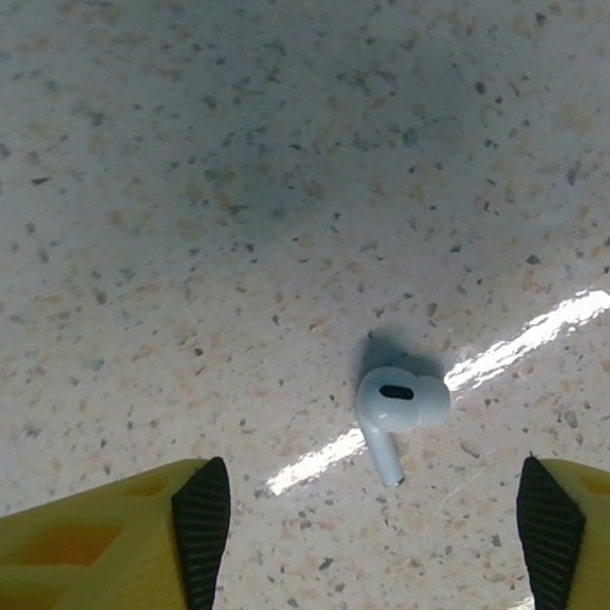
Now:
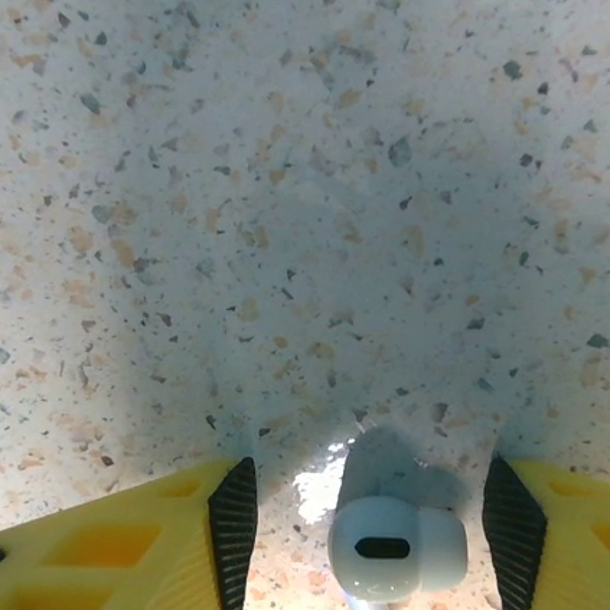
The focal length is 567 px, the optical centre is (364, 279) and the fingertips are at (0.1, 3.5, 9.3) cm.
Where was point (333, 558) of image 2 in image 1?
[364, 402]
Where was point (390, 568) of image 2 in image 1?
[401, 406]
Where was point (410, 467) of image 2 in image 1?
[411, 349]
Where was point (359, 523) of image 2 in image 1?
[380, 378]
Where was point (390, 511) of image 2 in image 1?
[399, 373]
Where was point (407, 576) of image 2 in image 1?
[412, 413]
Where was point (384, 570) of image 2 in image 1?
[397, 407]
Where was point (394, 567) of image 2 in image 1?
[403, 406]
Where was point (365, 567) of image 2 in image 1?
[385, 405]
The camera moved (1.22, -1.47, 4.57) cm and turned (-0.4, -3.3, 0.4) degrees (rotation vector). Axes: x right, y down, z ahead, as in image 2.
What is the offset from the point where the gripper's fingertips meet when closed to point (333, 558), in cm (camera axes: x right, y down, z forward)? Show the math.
In image 1: (364, 402)
Lens distortion: small
Without the rotation = (364, 402) rotated by (0.4, 3.3, -0.4) degrees = (398, 398)
Disparity in y = 398 - 558 = -160 px
Pixels from centre = 398 - 279 = 119 px
Depth = (focal length * move down - pixels from centre * move ahead) / disparity = (567 * (-1.47) - 119 * 4.57) / (-160) = (-833.49 - 543.83) / (-160) = -1377.32 / (-160) = 8.6 cm
Right of the camera = (x - centre x) * depth / focal length = (333 - 364) * 8.6 / 567 = -0.5 cm
Down from the camera = (y - centre y) * depth / focal length = (558 - 279) * 8.6 / 567 = 4.2 cm
Offset = (right, down, depth) - fingertips = (-0.5, 4.2, 8.6) - (0.1, 3.5, 9.3) = (-0.6, 0.7, -0.7) cm
Would the fingertips close on that exact spot? yes
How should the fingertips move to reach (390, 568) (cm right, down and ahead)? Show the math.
In image 1: (401, 406)
Lens distortion: small
Without the rotation = (401, 406) rotated by (0.4, 3.3, -0.4) degrees = (435, 402)
Disparity in y = 402 - 568 = -166 px
Pixels from centre = 402 - 279 = 123 px
Depth = (focal length * move down - pixels from centre * move ahead) / disparity = (567 * (-1.47) - 123 * 4.57) / (-166) = (-833.49 - 562.11) / (-166) = -1395.6 / (-166) = 8.4 cm
Right of the camera = (x - centre x) * depth / focal length = (390 - 364) * 8.4 / 567 = 0.4 cm
Down from the camera = (y - centre y) * depth / focal length = (568 - 279) * 8.4 / 567 = 4.3 cm
Offset = (right, down, depth) - fingertips = (0.4, 4.3, 8.4) - (0.1, 3.5, 9.3) = (0.3, 0.8, -0.9) cm
Would the fingertips close on that exact spot? yes
